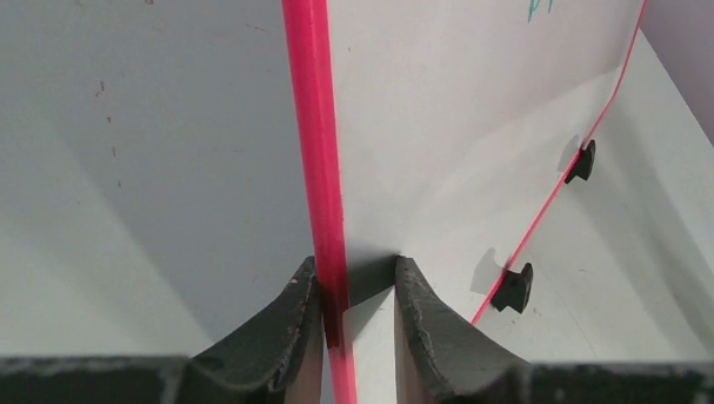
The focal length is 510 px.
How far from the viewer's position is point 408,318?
0.315 ft

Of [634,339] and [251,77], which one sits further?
[634,339]

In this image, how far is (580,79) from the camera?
0.936ft

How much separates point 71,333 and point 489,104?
0.570ft

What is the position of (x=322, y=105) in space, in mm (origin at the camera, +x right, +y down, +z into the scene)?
(-6, -18, 93)

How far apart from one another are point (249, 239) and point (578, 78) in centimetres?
19.8

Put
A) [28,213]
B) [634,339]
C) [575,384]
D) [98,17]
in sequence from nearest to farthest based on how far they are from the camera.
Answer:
[575,384] < [28,213] < [98,17] < [634,339]

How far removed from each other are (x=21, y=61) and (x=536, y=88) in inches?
8.54

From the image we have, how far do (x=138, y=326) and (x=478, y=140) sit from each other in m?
0.15

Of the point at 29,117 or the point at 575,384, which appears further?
the point at 29,117

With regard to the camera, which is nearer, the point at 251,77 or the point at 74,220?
the point at 74,220

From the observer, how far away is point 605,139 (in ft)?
1.55

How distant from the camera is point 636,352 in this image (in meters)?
0.38

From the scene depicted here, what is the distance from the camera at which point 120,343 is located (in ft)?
0.65

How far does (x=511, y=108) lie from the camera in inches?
7.60

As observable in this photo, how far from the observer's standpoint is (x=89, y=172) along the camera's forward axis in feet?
0.70

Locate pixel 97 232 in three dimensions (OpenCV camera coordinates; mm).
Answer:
(-105, 12, 207)

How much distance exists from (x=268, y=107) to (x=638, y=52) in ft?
1.70

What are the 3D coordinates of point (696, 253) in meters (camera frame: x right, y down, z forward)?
(0.342, 0.052, 0.498)

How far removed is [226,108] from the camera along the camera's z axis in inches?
10.06

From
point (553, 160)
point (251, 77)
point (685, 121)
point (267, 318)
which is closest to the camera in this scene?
point (267, 318)

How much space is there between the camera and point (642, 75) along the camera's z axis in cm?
57.4

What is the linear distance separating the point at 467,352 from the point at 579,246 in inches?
13.74
